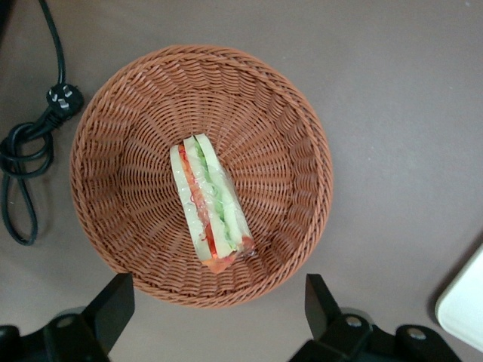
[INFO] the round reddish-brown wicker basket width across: 28.9 centimetres
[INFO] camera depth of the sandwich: 27.6 centimetres
